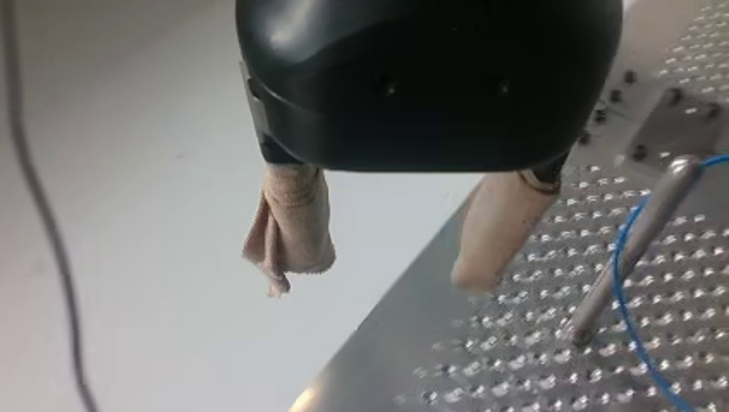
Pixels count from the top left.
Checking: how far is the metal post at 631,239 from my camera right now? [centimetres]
Depth: 24.6 cm.
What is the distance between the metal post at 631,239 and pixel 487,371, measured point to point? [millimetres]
It's about 121 mm.
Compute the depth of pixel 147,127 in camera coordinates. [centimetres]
142.2 cm from the camera.
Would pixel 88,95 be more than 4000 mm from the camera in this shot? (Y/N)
N
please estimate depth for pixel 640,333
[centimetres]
32.8 cm.
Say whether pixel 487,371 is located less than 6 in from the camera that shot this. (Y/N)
N
